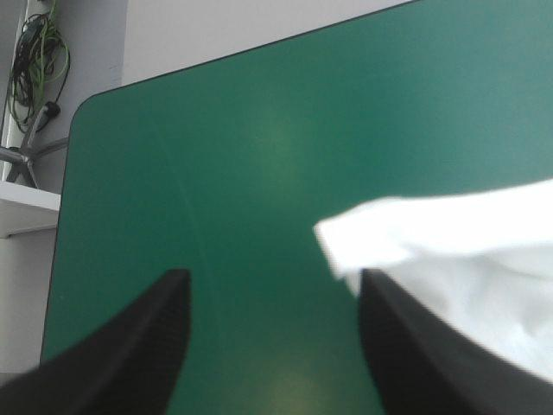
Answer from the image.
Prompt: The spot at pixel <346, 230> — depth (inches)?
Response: approx. 11.0 inches

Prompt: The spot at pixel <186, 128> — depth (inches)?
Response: approx. 14.4 inches

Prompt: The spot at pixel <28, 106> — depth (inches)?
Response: approx. 70.6 inches

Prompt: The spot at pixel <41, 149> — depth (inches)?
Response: approx. 64.4 inches

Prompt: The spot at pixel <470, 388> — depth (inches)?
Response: approx. 2.5 inches

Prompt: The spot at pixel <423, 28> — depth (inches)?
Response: approx. 11.8 inches

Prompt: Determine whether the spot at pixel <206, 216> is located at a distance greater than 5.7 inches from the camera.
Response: yes

